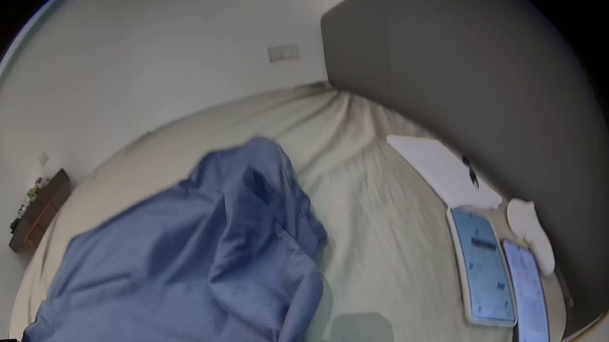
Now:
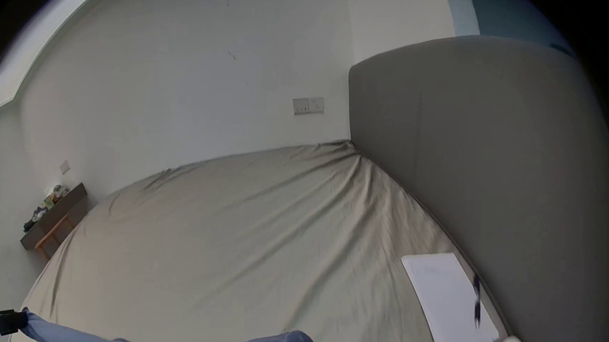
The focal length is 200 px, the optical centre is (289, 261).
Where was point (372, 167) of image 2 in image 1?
[350, 96]
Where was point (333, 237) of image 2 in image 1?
[316, 132]
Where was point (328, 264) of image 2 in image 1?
[315, 146]
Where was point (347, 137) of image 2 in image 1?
[324, 77]
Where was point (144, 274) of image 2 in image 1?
[131, 199]
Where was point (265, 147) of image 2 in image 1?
[243, 96]
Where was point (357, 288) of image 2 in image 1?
[346, 156]
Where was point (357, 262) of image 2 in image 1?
[343, 143]
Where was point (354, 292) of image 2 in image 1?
[344, 159]
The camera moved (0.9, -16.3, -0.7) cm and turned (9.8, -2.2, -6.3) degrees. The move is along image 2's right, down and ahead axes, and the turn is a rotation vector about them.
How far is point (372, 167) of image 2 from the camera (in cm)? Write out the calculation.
Same point in image 1: (350, 96)
Lens distortion: too large to triangulate
Depth ≈ 75.1 cm
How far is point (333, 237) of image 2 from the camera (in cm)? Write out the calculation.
Same point in image 1: (316, 132)
Lens distortion: too large to triangulate
Depth ≈ 44.8 cm
